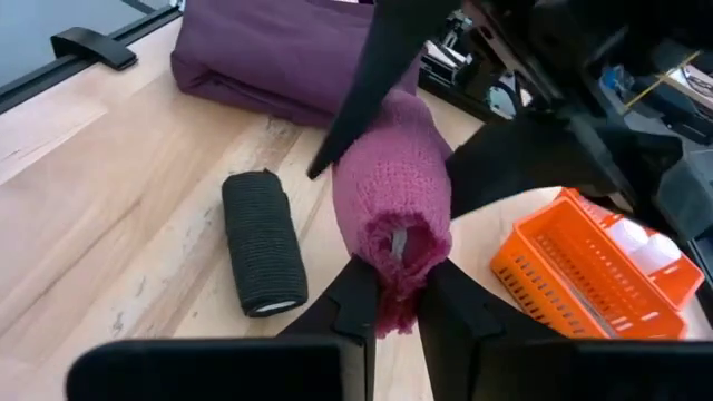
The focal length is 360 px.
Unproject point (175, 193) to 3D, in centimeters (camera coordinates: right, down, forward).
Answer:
(-13.2, -0.7, 26.2)

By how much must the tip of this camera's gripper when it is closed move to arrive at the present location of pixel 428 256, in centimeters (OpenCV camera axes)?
(0.8, -0.5, -1.6)

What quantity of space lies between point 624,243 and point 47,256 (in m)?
0.484

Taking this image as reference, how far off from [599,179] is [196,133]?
0.945 feet

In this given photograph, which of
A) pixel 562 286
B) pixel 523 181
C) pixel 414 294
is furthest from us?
pixel 562 286

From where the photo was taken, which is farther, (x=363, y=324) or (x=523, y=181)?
(x=523, y=181)

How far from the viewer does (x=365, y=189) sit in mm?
108

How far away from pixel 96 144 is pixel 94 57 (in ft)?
0.327

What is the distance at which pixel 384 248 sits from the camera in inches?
3.87

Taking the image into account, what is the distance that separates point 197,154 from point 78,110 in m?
0.090

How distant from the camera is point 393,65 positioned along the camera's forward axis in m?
0.109

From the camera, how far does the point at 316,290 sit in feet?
0.852

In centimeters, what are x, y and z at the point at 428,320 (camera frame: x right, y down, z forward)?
(1.7, 2.8, 8.6)

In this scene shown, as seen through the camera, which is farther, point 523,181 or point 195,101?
point 195,101

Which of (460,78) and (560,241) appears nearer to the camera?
(560,241)

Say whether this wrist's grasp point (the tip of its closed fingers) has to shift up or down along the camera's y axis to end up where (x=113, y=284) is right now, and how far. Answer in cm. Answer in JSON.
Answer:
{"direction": "down", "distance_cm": 2.9}

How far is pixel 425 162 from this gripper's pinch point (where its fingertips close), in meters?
0.033

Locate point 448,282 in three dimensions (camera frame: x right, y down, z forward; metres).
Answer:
(0.020, 0.018, 0.081)

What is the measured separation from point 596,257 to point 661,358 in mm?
384

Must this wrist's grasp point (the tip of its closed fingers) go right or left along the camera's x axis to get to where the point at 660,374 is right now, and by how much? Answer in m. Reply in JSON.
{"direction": "right", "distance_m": 0.020}

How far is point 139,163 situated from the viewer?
26.5cm

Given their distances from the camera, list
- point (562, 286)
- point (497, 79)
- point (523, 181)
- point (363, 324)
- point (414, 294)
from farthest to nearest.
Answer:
point (497, 79), point (562, 286), point (523, 181), point (414, 294), point (363, 324)

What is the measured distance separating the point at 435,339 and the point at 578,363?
48mm

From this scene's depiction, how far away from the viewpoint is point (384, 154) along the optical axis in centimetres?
11.2

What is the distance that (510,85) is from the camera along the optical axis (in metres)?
0.536

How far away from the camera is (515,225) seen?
30.2cm

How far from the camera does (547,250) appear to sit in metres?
0.387
